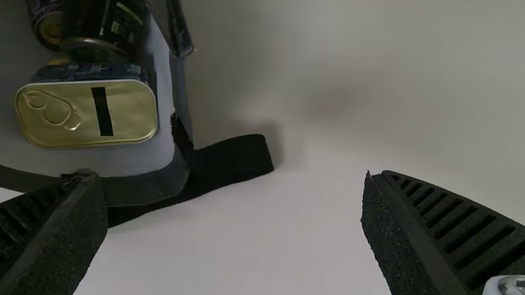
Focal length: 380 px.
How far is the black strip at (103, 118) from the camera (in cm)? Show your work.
Physical span ≈ 3.9 cm
Edge pixels: (98, 87), (107, 135)
Span in the image = √((107 - 98)² + (135 - 87)²) = 49 px
Depth = focal length × physical span / span in the image = 380 × 3.9 / 49 = 30.2 cm
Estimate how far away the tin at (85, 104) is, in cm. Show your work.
Physical span ≈ 10.0 cm
Edge pixels: (17, 109), (155, 100)
Span in the image = √((155 - 17)² + (109 - 100)²) = 138 px
Depth = focal length × physical span / span in the image = 380 × 10.0 / 138 = 27.5 cm
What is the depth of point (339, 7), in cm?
31.0
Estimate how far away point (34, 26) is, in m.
0.369
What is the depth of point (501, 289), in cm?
6.2
